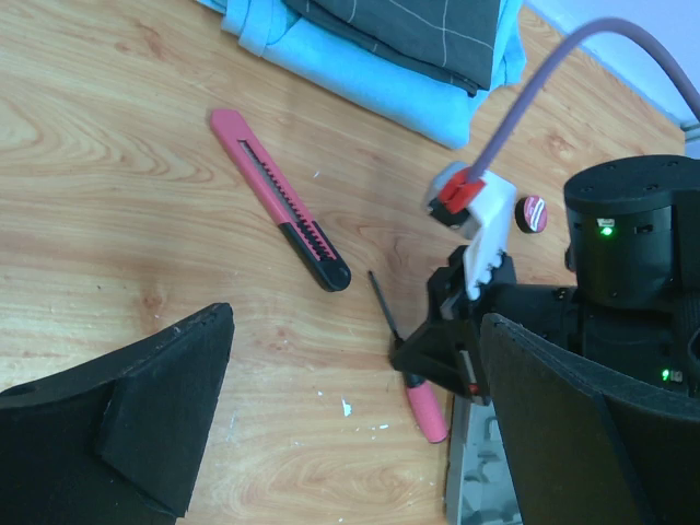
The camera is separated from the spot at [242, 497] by 30 centimeters.
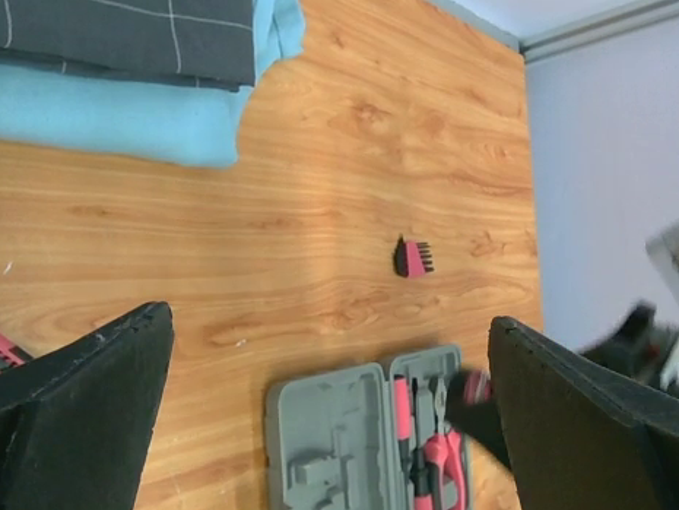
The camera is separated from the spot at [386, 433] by 50 centimeters.
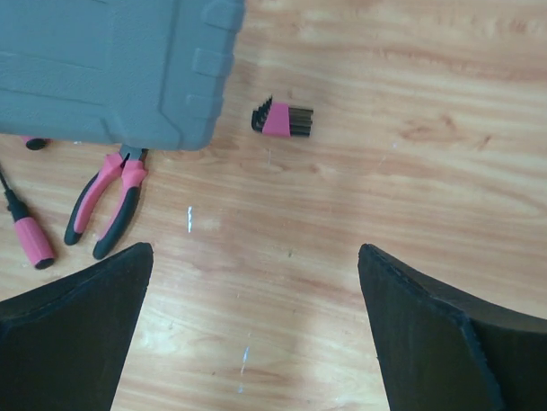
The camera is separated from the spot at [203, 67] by 19 centimeters.
